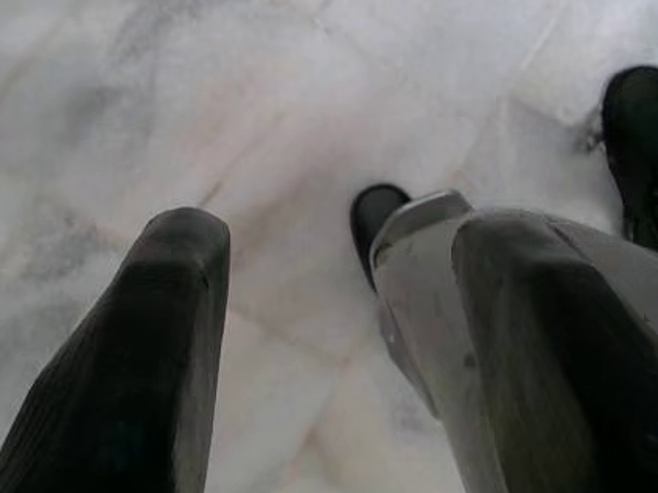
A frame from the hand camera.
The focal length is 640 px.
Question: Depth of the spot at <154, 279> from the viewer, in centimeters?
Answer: 7.3

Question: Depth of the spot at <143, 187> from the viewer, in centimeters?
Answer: 62.0

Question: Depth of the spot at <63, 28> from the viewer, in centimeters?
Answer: 59.1

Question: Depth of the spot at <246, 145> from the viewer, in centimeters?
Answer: 61.3

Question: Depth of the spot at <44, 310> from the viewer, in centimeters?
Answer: 64.2

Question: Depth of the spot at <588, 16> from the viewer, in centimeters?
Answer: 59.5

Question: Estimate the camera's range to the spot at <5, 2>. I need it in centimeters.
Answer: 58.6

